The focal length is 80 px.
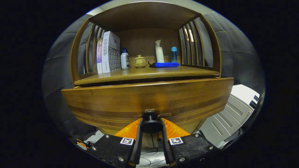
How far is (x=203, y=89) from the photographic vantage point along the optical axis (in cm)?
13.1

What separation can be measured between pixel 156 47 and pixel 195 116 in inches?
17.56

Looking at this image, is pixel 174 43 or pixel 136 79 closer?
pixel 136 79

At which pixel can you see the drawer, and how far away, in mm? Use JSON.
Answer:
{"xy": [149, 98], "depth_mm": 130}

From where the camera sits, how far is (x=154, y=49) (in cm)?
46.5

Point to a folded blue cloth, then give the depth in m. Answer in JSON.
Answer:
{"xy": [164, 64], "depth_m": 0.342}

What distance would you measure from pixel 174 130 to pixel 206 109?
12.4 centimetres

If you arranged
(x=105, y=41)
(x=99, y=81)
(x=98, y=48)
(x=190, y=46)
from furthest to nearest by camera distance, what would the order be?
(x=190, y=46) > (x=98, y=48) > (x=105, y=41) > (x=99, y=81)

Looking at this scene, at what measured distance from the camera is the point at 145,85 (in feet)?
0.41

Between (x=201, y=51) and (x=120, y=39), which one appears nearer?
(x=201, y=51)

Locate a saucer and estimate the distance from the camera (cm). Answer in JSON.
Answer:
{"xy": [139, 65], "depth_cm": 38.4}

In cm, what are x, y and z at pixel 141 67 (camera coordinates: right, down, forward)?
(-5.3, -12.0, 39.3)

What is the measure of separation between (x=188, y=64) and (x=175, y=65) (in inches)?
4.50

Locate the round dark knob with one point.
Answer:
[150, 122]

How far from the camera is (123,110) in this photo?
0.444 ft

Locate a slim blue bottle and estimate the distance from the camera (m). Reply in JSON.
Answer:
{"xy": [174, 54], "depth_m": 0.401}

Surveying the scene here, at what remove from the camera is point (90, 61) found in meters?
0.25

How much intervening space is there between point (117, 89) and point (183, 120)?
0.17 metres

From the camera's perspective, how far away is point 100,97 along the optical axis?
0.12 meters

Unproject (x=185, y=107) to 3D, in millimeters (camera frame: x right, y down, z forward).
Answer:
(70, 50, 143)

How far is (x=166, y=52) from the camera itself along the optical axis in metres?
0.48

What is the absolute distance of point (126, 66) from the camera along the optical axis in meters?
0.37

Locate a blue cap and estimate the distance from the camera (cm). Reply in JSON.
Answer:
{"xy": [124, 50], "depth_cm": 34.2}
